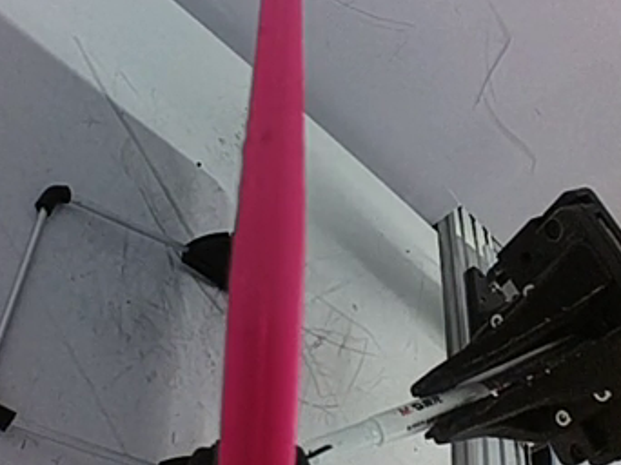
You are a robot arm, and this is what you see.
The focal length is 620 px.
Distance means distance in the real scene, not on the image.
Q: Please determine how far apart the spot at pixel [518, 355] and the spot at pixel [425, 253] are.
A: about 0.505m
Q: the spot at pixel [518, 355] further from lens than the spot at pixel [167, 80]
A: nope
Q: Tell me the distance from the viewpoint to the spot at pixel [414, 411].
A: about 0.182m
